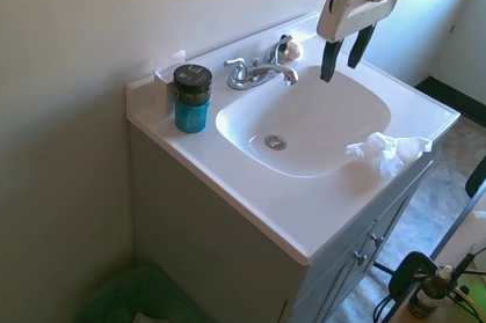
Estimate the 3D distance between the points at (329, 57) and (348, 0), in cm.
11.9
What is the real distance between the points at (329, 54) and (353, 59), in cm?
10.5
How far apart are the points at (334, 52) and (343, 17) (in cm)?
7.7
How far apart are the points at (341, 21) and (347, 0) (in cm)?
3.3
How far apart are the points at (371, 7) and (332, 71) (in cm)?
12.3
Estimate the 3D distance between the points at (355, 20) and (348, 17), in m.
0.027
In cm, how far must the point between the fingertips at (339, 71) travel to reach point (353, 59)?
4.2
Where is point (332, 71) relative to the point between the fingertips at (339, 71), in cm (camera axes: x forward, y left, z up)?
-5.1, 2.3, -0.9
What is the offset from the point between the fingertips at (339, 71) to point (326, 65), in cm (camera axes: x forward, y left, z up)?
-5.0, 3.3, 0.2
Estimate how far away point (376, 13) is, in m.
0.787
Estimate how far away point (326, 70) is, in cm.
81.2
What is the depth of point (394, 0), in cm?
81.1
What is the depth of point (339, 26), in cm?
71.3
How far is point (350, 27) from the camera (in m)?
0.745
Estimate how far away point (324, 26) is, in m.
0.719
